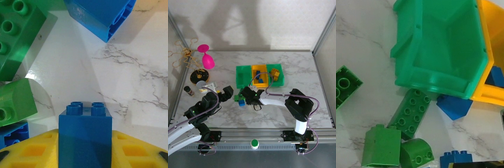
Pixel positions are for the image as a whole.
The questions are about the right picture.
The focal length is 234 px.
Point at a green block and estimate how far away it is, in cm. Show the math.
Pixel: (382, 146)
Endpoints: (380, 167), (383, 125)
Apparent span = √((383 - 380)² + (167 - 125)²) = 42 px
Real span ≈ 4.4 cm
Distance = focal length × real span / apparent span = 234 × 4.4 / 42 = 24.5 cm
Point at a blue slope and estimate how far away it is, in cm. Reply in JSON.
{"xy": [454, 106], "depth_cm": 34.0}
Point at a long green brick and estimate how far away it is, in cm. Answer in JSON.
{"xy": [409, 113], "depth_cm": 29.7}
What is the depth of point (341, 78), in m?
0.267
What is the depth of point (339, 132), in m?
0.262
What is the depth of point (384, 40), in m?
0.351
